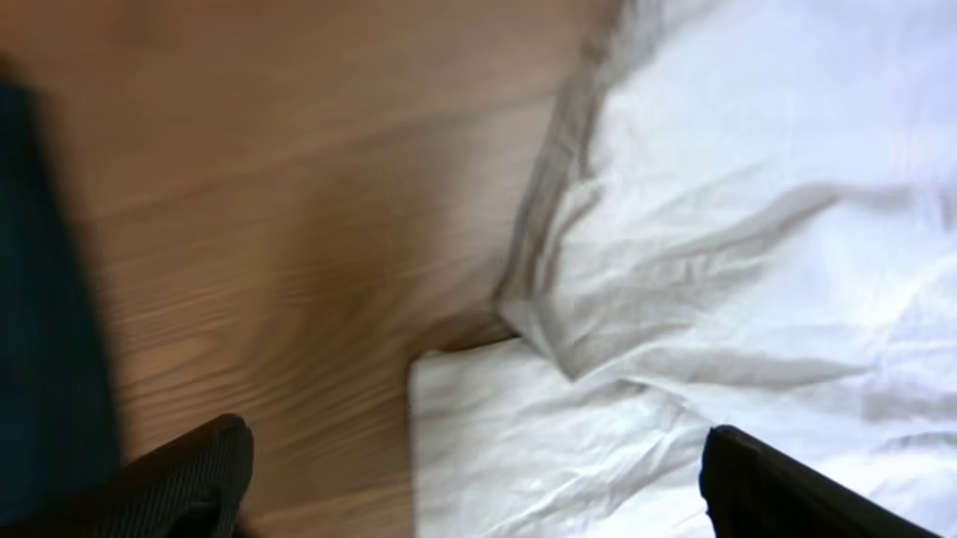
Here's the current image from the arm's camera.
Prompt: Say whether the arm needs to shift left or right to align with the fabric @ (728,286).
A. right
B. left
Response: A

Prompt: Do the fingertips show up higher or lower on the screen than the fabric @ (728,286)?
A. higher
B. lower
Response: B

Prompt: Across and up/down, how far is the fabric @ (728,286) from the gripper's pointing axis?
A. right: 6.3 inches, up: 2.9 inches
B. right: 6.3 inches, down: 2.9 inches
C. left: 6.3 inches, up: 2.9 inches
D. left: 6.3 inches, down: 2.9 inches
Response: B

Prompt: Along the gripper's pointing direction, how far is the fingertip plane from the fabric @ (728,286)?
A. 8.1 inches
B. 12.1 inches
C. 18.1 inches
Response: A

